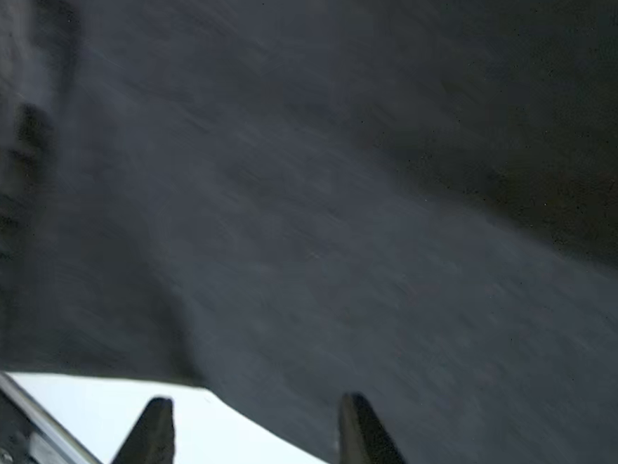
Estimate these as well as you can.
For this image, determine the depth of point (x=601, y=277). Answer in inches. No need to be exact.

6

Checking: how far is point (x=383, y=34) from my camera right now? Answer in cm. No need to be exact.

14

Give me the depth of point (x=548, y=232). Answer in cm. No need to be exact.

14

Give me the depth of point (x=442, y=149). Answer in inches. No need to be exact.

6

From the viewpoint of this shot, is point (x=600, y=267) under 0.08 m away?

No

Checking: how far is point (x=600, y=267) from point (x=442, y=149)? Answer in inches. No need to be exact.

2

